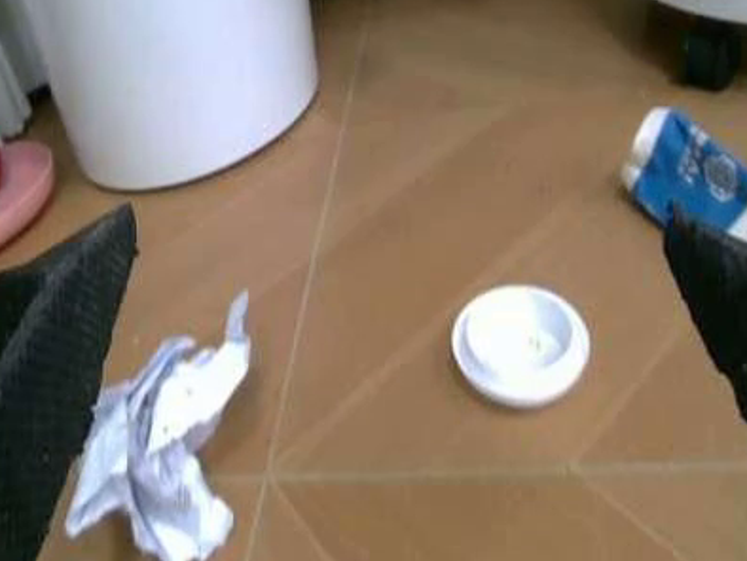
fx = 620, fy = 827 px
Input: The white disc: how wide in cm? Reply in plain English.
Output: I'd say 9.8 cm.
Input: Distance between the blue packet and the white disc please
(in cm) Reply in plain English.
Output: I get 19.0 cm.
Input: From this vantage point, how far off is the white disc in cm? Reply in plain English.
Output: I'd estimate 46.5 cm.
